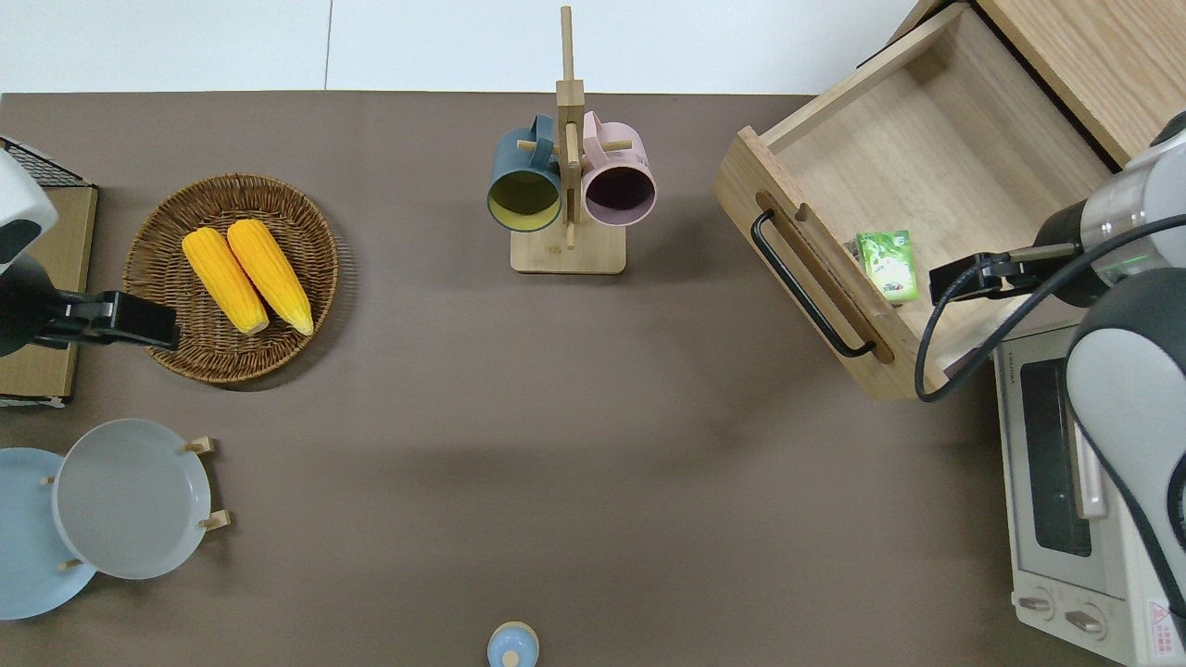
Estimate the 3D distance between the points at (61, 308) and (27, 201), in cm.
10.0
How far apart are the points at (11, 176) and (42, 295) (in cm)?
8.8
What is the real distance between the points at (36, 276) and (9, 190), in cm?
8.0
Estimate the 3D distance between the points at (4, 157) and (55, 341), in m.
0.136
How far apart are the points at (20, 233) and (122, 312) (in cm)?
9.2
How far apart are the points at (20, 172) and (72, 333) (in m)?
0.133
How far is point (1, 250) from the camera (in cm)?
35.3
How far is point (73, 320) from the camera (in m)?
0.431
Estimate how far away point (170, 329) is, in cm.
48.1
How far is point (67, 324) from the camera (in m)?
0.429
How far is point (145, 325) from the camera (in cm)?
45.6
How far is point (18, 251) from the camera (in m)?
0.361
